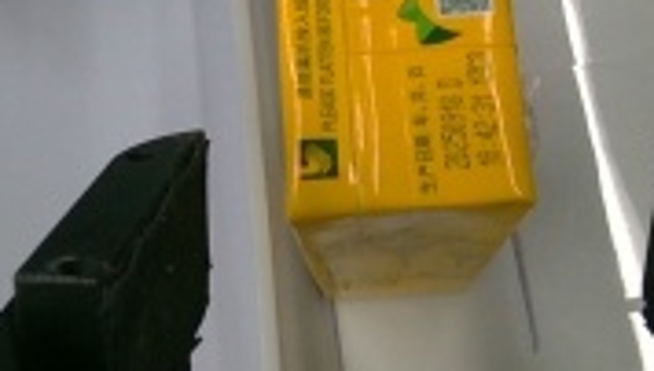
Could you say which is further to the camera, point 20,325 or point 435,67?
point 435,67

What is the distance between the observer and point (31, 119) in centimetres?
25.1

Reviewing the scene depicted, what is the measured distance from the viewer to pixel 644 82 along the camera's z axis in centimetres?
24.5

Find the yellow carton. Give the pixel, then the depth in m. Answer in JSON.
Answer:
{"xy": [405, 71], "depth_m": 0.134}

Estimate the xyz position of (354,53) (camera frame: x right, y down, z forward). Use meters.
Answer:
(0.005, -0.023, 0.135)

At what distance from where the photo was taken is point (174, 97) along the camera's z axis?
251 mm

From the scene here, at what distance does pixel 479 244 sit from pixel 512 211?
0.029 meters

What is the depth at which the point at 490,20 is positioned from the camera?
0.135m

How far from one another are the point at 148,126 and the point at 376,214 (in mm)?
138

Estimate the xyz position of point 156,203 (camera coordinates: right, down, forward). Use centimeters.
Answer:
(-1.7, 0.2, 8.3)

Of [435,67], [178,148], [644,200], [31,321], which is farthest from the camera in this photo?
[644,200]

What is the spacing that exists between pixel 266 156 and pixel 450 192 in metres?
0.086

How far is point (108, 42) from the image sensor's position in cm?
25.7

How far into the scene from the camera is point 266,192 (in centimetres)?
20.2

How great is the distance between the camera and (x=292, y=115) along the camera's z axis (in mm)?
133

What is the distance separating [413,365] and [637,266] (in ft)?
0.233

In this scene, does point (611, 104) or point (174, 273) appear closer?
point (174, 273)

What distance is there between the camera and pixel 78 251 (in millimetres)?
73
